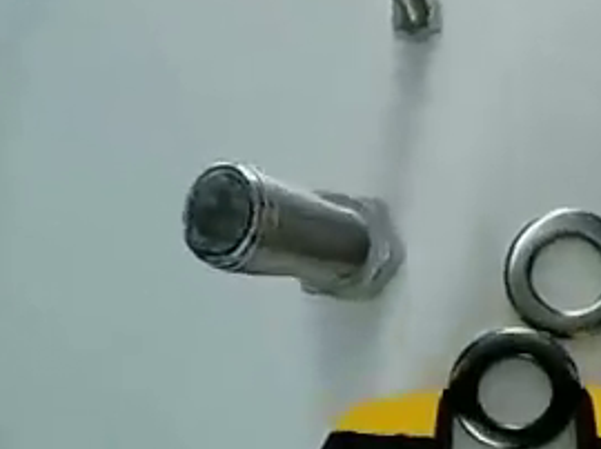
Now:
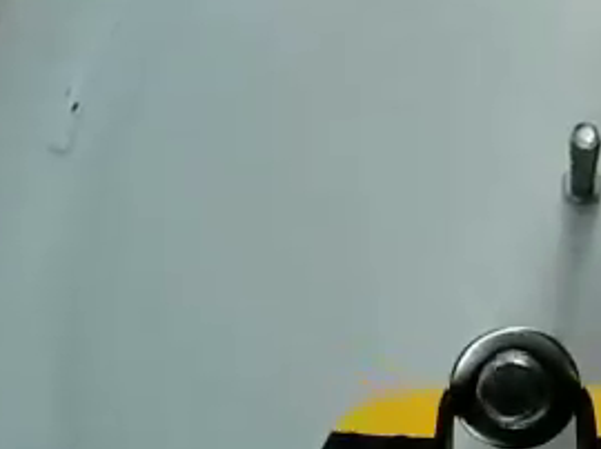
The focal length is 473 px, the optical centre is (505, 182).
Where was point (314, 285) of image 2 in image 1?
[131, 174]
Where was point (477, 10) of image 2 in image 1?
out of view
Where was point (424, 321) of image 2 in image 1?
hidden
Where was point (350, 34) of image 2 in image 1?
out of view
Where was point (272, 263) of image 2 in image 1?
[99, 157]
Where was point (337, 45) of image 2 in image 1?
out of view
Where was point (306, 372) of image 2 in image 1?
[119, 279]
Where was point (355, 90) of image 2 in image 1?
out of view
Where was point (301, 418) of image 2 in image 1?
[117, 338]
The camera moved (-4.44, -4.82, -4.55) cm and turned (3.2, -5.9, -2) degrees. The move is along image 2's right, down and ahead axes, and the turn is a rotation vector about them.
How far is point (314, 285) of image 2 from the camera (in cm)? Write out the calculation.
Same point in image 1: (131, 174)
Lens distortion: too large to triangulate
Depth by eye ≈ 20.5 cm
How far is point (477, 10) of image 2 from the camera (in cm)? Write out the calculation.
Same point in image 1: out of view, so can't triangulate
Depth by eye ≈ 23.4 cm
